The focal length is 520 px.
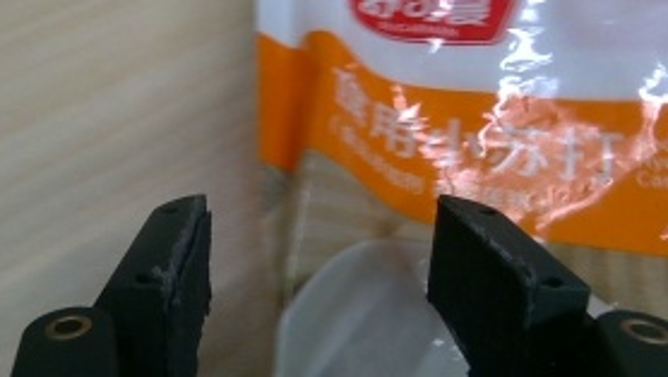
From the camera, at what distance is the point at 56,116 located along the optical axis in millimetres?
140

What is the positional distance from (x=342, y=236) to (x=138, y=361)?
0.212 ft

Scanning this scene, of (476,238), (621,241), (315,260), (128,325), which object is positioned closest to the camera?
(128,325)

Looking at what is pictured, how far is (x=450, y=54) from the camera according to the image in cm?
15.1

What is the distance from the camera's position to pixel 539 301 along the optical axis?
0.07 metres

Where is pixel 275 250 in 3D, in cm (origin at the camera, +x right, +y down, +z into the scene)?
(-1.4, 1.5, 12.5)

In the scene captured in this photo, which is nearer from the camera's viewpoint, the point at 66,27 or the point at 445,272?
the point at 445,272

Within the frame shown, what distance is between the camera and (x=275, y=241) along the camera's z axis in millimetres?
126

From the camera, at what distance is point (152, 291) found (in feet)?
0.22

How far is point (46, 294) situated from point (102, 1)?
0.09m

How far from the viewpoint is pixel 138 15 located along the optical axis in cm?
16.0

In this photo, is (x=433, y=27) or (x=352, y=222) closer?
(x=352, y=222)

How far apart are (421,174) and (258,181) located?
4.3 cm

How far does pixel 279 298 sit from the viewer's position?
11.6 centimetres

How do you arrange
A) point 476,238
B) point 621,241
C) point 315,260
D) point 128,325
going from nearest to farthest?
point 128,325 → point 476,238 → point 315,260 → point 621,241

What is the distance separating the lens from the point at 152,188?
0.14 meters

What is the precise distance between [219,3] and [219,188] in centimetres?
6.6

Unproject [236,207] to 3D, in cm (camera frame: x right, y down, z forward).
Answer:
(-2.6, 0.5, 13.8)

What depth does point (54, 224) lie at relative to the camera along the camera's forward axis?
12.7cm

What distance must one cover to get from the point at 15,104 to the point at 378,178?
104 millimetres

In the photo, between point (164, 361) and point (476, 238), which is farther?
point (476, 238)

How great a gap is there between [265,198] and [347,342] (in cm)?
4.4

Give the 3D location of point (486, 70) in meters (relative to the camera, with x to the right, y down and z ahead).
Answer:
(0.041, -0.032, 0.150)
